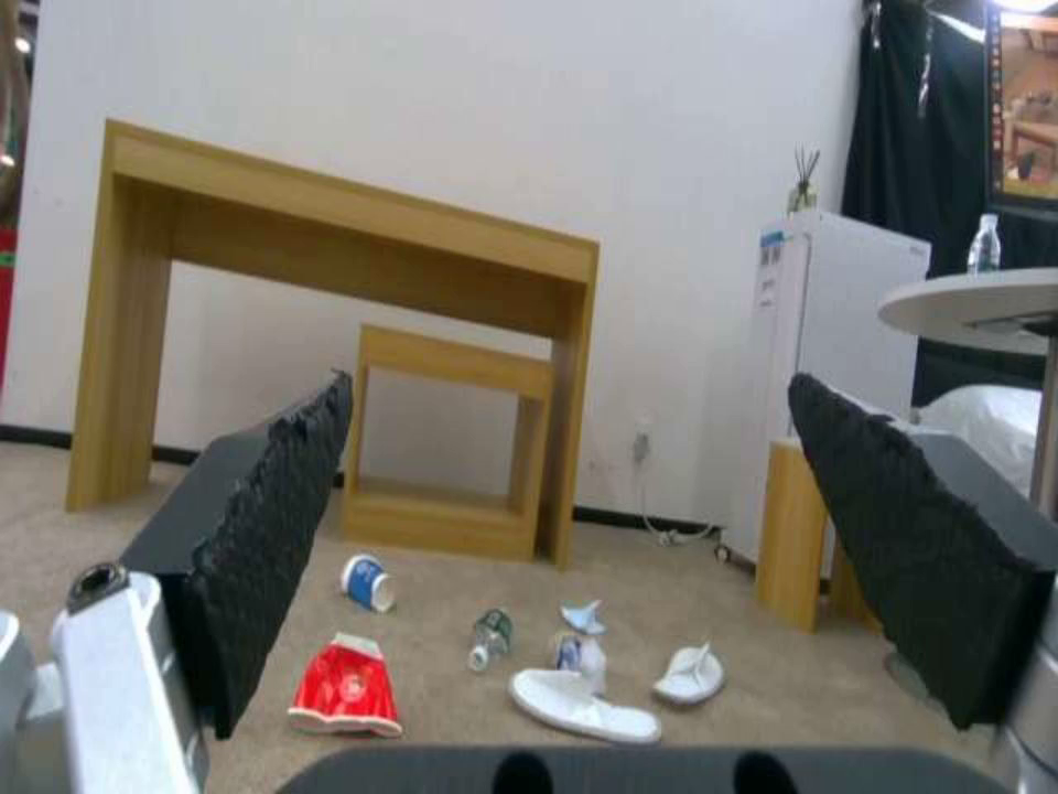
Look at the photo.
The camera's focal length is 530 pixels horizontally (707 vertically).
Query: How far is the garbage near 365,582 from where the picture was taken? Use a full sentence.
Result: Relative to the camera, the garbage near 365,582 sits at a depth of 119.9 cm.
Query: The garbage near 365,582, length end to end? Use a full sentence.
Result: Tip to tip, the garbage near 365,582 measures about 13.3 cm.
